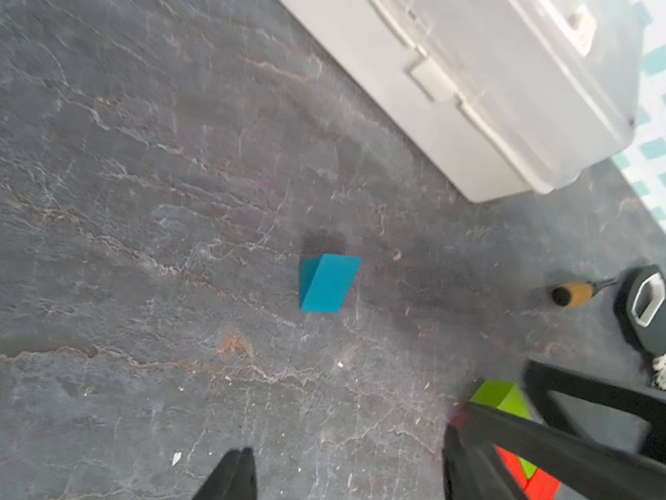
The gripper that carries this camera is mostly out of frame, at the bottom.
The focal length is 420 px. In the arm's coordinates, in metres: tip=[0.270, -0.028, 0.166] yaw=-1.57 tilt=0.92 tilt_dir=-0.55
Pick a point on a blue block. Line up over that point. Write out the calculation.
Blue block: at (327, 274)
Spot straight below the gripper: (172, 417)
Error right in the image ≈ 0.080 m
Error up in the image ≈ 0.076 m
Image right, in the arm's axes = (cos(yaw), sin(yaw)) = (cos(-1.57), sin(-1.57)) = (0.001, -1.000)
Image up, in the arm's axes = (-sin(yaw), cos(yaw)) = (1.000, 0.001)
Move = error right * image right + error up * image up = 0.080 * (0.001, -1.000) + 0.076 * (1.000, 0.001) = (0.076, -0.080) m
Goal = tip + move = (0.270, -0.028) + (0.076, -0.080) = (0.346, -0.108) m
Distance to move = sqrt(0.076^2 + (-0.080)^2) = 0.110 m
Lined up before the move (within 0.02 m)? 0.110 >= 0.02, so no
